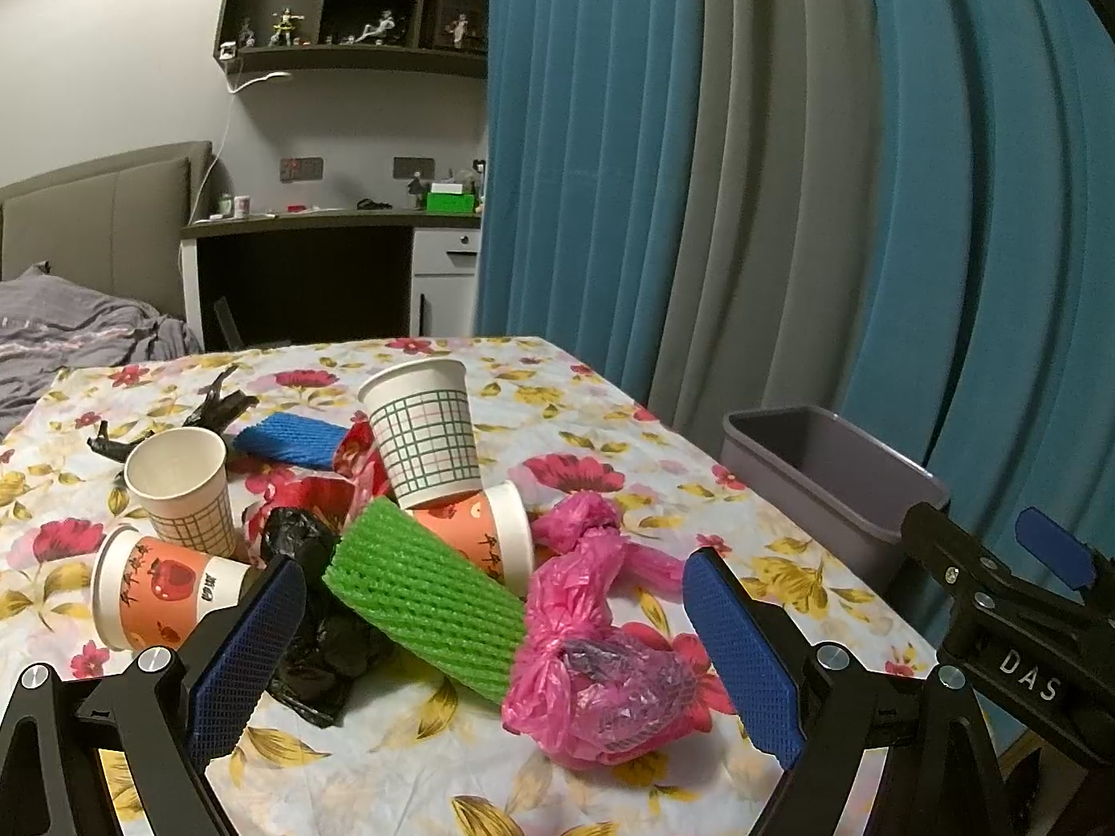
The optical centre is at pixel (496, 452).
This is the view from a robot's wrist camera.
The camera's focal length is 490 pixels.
Where would the grid-print paper cup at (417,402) be in the camera's coordinate system (x right, y down, z forward)? Give x, y, z in inches.
(-1.7, -0.5, 10.7)
